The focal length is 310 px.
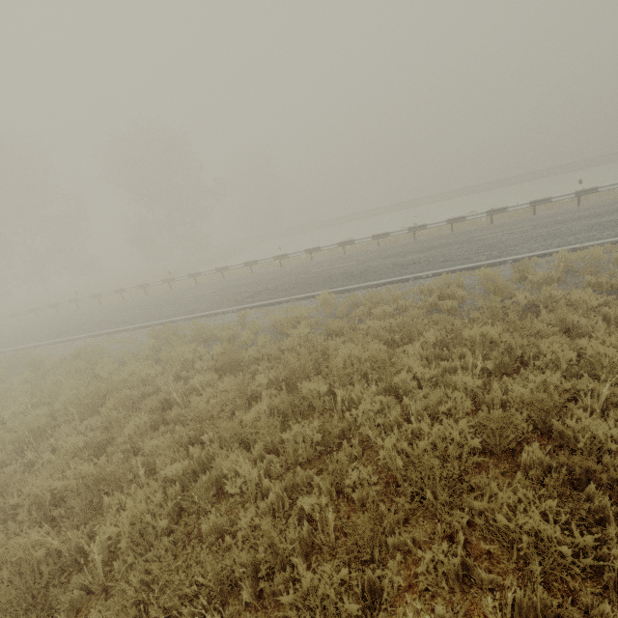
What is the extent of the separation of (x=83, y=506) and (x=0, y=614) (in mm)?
1592

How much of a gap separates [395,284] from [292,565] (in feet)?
29.3

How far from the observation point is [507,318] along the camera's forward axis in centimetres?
566

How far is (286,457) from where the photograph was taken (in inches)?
172

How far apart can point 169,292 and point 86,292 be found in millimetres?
18481

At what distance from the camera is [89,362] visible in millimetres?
10031

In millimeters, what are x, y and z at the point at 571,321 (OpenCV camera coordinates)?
(4898, 226, 5773)

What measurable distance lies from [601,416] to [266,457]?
4.46 metres

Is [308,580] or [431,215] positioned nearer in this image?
[308,580]

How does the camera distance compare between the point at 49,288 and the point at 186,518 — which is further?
the point at 49,288

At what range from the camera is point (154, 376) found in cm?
755

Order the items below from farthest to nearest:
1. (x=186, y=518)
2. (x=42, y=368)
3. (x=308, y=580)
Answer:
(x=42, y=368) > (x=186, y=518) > (x=308, y=580)

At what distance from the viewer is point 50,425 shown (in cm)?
733

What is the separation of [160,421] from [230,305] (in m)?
7.06

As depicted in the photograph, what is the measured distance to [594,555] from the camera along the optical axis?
8.28 ft

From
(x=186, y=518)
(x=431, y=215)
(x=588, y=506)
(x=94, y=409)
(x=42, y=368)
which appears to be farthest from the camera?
(x=431, y=215)

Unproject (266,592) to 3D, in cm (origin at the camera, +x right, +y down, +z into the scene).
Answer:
(-40, 264, 288)

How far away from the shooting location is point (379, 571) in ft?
8.78

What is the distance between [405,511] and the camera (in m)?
3.43

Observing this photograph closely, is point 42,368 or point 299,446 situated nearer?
point 299,446

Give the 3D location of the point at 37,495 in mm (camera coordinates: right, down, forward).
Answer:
(-4244, 2917, 4824)
